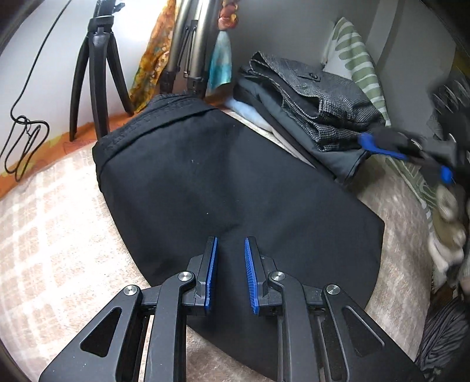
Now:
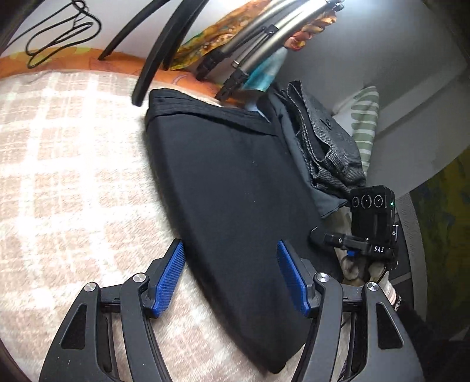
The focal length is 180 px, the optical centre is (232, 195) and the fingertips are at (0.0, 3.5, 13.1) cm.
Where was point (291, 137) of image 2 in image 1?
[278, 111]
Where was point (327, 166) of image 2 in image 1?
[325, 120]
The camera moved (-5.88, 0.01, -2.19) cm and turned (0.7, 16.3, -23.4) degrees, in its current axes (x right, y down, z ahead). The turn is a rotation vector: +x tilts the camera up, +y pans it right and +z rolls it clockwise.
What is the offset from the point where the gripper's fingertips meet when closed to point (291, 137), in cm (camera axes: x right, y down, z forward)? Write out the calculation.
Same point in image 1: (278, 111)
Lens distortion: significant, but it mostly cancels in the depth
With the camera's turn undone = (278, 111) rotated by (-0.7, -16.3, 23.4) degrees = (254, 132)
Shift in x = 254 - 291 = -37 px
Pixels from centre = 254 - 232 = 22 px
Depth = (focal length · move right - pixels from centre · move ahead) / shift = (180 · (-5.88) - 22 · (-2.19)) / (-37) = (-1058.4 - (-48.18)) / (-37) = -1010.22 / (-37) = 27.3 cm
Right of the camera ≈ 9.7 cm
Down from the camera ≈ -9.5 cm
From the fingertips = (right, down, depth) - fingertips = (9.7, -9.5, 27.3) - (0.0, 3.5, 13.1) = (9.7, -13.0, 14.2) cm
If I closed now, would that point be between the fingertips? no
